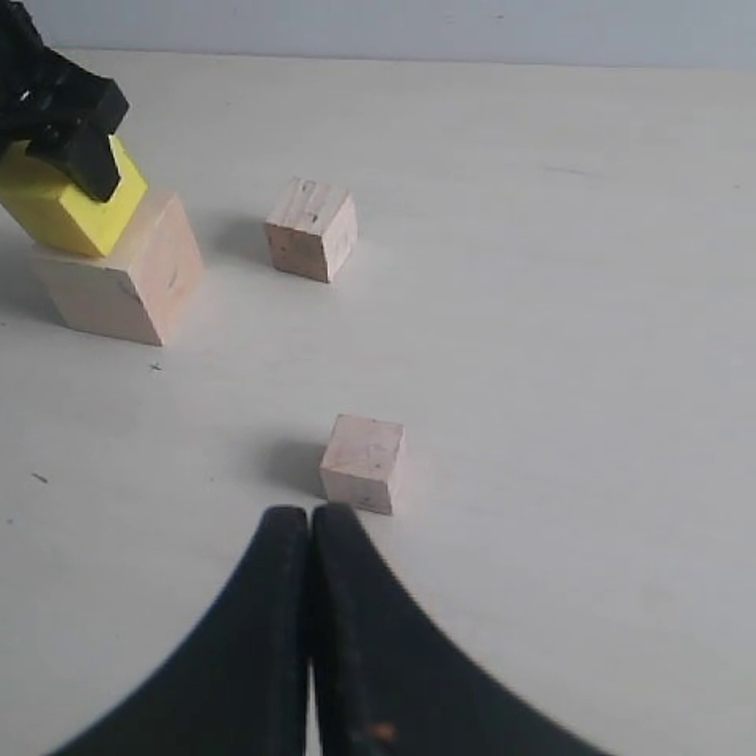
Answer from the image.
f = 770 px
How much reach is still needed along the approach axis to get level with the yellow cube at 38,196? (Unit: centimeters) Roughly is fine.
Along the tool axis, the yellow cube at 38,196 sits beyond the tool tip by 36 cm.
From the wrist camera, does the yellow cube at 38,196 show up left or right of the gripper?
To reach the yellow cube at 38,196, the hand has to go left.
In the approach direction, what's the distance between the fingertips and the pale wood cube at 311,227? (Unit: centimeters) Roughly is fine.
Along where the gripper points, the separation between its tips and the pale wood cube at 311,227 is 43 cm.
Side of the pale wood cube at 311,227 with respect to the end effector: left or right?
With the gripper as reference, the pale wood cube at 311,227 sits to the right.
